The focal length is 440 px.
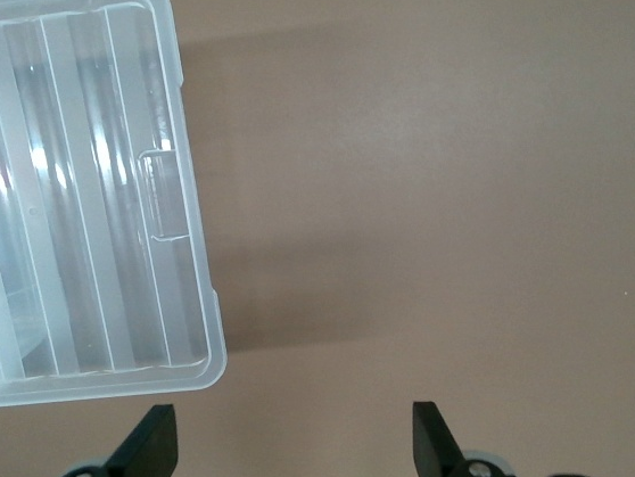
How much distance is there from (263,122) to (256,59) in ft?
0.260

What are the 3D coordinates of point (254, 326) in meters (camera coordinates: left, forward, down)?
(0.089, 0.622, 0.124)

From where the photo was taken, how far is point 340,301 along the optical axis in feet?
2.002

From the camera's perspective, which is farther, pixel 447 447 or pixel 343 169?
pixel 343 169

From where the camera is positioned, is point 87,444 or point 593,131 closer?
point 593,131

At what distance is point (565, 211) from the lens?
57.7 centimetres

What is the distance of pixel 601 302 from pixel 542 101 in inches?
11.10

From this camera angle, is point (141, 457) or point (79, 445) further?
point (79, 445)

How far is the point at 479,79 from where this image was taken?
1.848 feet

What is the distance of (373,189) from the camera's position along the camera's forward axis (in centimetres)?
58.8

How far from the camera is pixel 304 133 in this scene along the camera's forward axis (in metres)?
0.585

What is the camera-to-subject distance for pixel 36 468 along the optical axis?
67.0 centimetres

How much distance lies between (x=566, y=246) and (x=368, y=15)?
39.8cm

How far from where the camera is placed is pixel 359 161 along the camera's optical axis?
0.585m

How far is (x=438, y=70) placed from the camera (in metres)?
0.565

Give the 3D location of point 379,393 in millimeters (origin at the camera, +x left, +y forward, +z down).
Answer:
(-89, 624, 223)

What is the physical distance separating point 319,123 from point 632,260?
1.501 ft

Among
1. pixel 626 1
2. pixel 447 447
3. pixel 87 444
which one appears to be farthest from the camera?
pixel 87 444

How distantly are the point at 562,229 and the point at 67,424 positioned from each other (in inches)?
30.26

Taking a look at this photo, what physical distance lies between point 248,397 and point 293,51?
482 mm

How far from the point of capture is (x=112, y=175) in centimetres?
56.8

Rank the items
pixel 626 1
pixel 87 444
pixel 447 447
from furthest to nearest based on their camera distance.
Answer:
pixel 87 444 → pixel 626 1 → pixel 447 447

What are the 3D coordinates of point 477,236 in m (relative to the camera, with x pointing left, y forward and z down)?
(-0.215, 0.588, -0.003)
